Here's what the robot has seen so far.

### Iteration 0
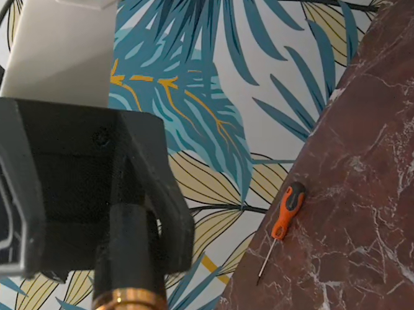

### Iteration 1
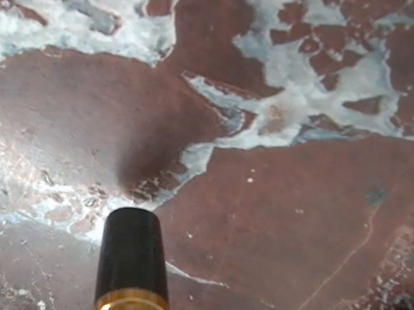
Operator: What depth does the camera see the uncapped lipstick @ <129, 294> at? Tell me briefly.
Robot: Its depth is about 10.3 cm.
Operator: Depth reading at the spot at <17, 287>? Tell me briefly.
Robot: 15.8 cm or so.
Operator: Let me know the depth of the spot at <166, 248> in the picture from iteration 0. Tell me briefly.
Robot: Its depth is about 12.9 cm.
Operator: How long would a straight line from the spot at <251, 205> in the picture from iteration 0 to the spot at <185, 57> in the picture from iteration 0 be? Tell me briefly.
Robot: My estimate is 28.1 cm.
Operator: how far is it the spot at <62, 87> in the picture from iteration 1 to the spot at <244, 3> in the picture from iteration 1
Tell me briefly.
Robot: 5.8 cm or so.
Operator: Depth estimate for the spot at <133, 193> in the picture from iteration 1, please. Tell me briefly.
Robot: I'd estimate 14.3 cm.
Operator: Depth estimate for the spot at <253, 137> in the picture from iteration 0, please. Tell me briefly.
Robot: That's 77.2 cm.
